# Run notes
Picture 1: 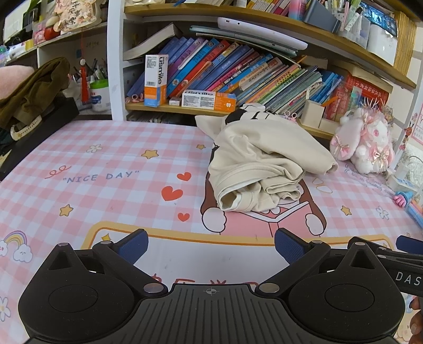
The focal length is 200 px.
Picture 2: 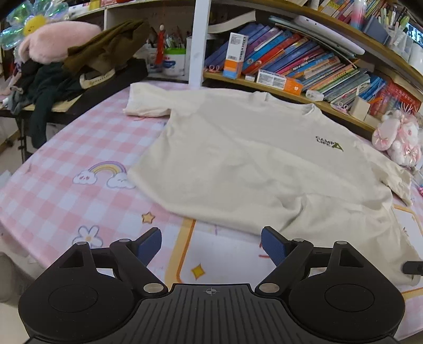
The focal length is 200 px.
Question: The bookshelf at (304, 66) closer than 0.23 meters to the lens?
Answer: no

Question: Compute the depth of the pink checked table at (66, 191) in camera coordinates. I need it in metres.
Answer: 0.219 meters

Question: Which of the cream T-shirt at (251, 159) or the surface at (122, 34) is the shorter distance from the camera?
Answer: the cream T-shirt at (251, 159)

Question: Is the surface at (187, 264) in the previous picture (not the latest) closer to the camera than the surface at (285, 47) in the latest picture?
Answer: yes

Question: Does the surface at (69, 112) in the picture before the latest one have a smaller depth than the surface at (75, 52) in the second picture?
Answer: no

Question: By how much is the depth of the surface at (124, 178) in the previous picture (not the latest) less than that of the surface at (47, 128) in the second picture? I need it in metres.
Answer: 0.083 meters

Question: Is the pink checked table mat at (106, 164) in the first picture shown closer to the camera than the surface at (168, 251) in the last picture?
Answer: no

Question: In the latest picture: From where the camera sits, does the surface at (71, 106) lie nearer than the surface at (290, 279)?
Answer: no

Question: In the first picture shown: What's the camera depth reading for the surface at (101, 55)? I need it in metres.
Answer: 0.576 meters

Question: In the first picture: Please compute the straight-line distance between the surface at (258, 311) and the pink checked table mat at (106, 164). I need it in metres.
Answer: 0.367 meters

